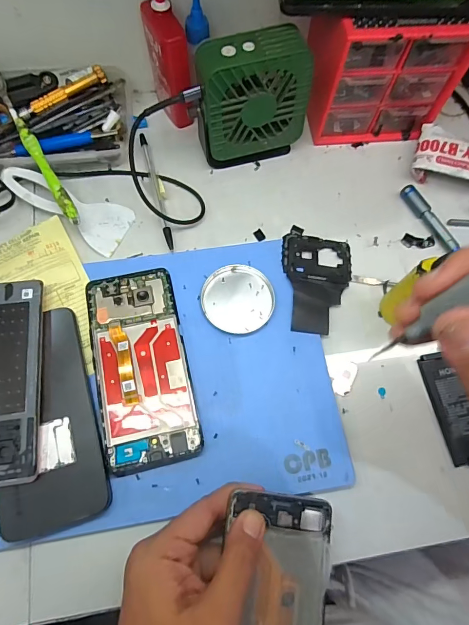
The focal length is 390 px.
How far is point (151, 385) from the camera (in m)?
0.321
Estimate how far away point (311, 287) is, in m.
0.363
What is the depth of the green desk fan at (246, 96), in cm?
37.2
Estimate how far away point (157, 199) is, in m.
0.387
